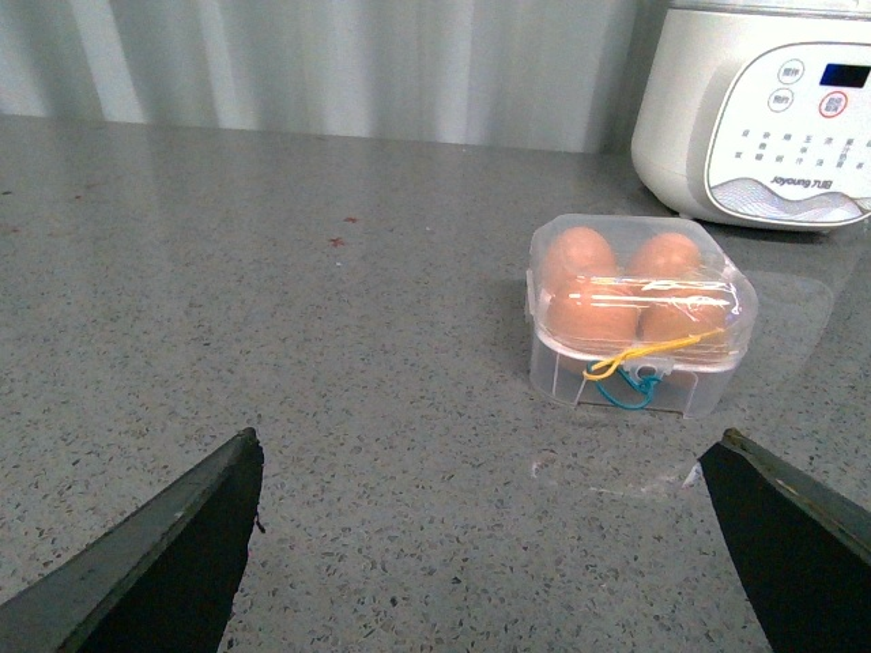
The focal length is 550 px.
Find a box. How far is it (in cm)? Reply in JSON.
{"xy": [643, 312], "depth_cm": 24.9}
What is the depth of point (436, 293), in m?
0.356
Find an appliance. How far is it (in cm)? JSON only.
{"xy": [751, 136], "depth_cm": 41.6}
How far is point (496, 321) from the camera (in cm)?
33.0
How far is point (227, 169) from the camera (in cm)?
56.5
